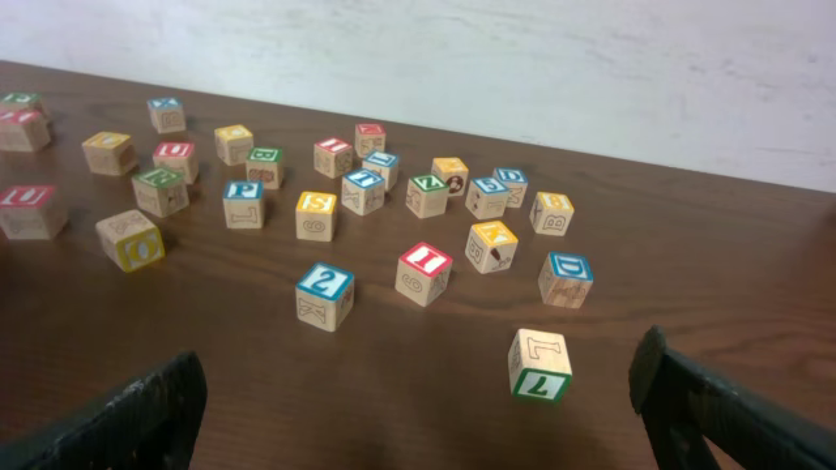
Right now, the yellow-faced cube at 318,203 is 0.278 m from the gripper tips.
The TCP must translate sideways to align with the block at 327,285, by 0.058 m to the left.
Only counting the approach direction, the block at 327,285 is forward of the fingertip plane by 0.167 m.
